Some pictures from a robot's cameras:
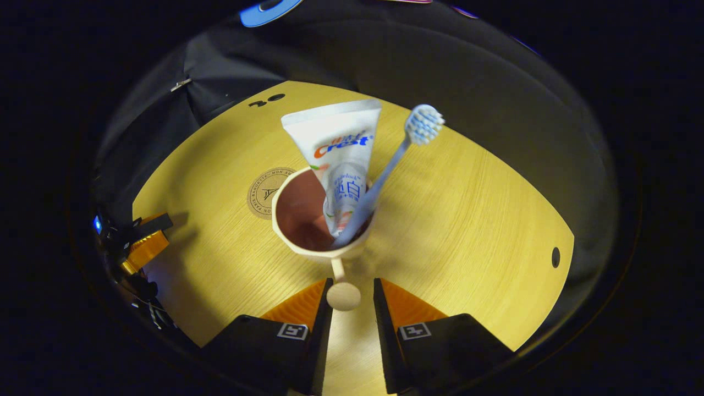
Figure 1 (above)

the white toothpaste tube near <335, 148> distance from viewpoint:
78 millimeters.
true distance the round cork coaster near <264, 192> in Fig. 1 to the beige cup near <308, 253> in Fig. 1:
181 millimeters.
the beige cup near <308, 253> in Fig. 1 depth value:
100 millimeters.
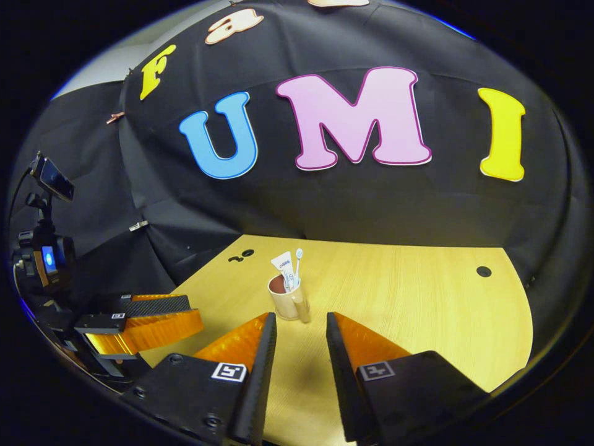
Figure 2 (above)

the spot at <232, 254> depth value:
823 millimeters.
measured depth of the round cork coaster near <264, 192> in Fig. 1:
239 millimeters.
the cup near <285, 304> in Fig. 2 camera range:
417 millimeters.
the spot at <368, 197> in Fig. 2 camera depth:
541 millimeters.
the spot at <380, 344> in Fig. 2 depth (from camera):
89 millimeters.
